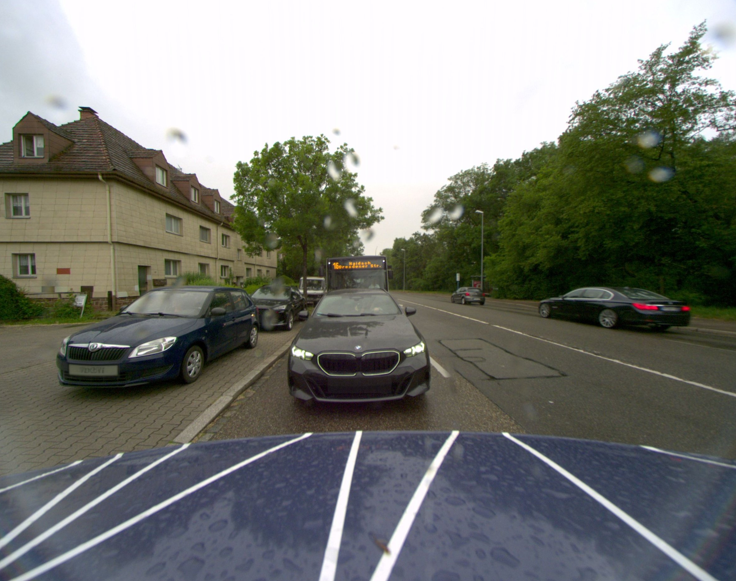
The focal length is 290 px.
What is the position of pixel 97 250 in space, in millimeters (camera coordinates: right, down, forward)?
(-12234, -1784, 12497)

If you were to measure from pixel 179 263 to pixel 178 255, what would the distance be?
1.87 feet

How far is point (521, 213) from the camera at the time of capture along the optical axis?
27828mm

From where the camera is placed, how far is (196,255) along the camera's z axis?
1910 cm

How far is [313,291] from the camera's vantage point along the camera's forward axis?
19.4 metres

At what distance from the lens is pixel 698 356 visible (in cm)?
655

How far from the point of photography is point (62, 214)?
1216cm

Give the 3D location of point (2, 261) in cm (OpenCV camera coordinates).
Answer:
(-1630, -127, 1222)

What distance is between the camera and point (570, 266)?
2392 cm

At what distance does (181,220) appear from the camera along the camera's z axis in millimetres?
17468

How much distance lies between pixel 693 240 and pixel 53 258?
3080 cm

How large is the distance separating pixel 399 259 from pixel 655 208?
6613 cm

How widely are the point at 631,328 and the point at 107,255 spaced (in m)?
20.6

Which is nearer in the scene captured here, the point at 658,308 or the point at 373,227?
the point at 658,308

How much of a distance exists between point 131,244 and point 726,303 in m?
29.9

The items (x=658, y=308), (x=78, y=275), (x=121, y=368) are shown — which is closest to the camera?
(x=121, y=368)

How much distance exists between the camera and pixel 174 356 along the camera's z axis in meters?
3.92

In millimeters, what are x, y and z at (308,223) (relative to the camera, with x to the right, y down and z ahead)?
(-2672, -2944, 12502)

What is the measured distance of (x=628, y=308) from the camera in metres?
9.52

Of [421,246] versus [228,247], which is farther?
[421,246]

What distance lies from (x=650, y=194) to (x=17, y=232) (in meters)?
30.2

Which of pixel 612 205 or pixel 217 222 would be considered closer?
pixel 612 205

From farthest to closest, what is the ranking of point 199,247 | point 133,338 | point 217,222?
point 217,222 → point 199,247 → point 133,338
